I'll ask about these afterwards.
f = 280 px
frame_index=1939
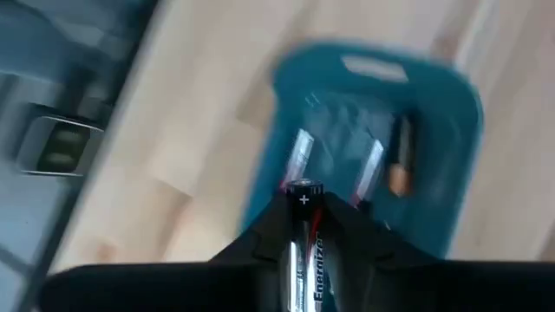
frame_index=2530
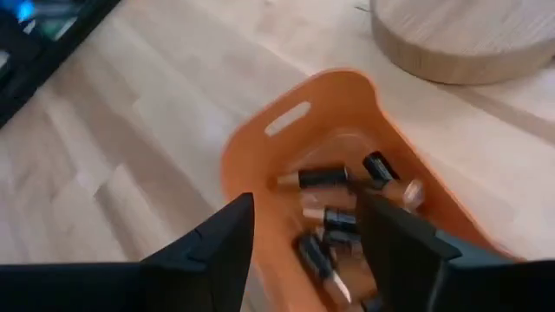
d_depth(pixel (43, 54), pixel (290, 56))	112 mm
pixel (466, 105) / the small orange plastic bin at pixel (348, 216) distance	112 mm
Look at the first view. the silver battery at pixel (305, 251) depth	95 mm
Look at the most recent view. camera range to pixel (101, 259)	249 mm
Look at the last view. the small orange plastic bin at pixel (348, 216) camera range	176 mm
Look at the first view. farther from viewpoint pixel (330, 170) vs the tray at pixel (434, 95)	Pixel (330, 170)
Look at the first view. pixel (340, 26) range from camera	201 mm
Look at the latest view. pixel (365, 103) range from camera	169 mm
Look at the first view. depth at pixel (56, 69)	231 mm
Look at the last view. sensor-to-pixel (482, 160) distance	176 mm
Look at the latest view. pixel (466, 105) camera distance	190 mm
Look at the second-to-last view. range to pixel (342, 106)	188 mm
